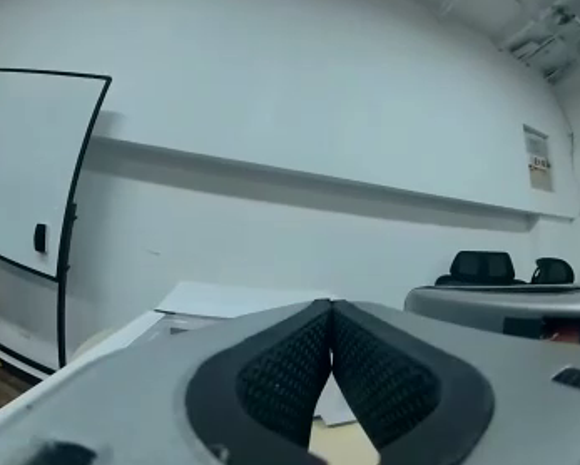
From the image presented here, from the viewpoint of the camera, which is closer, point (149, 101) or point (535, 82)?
point (149, 101)

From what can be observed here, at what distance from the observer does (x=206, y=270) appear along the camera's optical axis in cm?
122.5

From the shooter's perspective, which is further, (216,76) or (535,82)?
(535,82)

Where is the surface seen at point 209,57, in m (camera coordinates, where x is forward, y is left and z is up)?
(1.077, 0.441, 0.862)

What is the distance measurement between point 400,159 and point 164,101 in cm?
123.8

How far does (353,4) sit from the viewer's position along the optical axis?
3.915ft

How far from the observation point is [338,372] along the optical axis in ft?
0.355

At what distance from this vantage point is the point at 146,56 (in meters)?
1.030

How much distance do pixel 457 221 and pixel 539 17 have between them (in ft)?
6.212

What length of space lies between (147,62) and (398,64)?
1447 millimetres

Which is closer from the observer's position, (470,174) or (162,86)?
(162,86)

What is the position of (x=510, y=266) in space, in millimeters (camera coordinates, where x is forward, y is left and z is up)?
(1016, -1101, -231)

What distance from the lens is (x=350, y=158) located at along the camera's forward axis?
117.8 cm

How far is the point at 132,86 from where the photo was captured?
102.9 cm

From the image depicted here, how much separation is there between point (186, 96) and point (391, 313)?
4.263 ft

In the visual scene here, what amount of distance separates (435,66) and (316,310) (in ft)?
6.235

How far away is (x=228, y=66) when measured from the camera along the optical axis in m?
1.089

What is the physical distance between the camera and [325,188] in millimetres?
1299

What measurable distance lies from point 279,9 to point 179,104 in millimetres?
835

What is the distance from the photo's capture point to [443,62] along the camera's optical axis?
4.245ft

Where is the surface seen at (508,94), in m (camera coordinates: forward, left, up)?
(1.411, -1.822, 1.085)
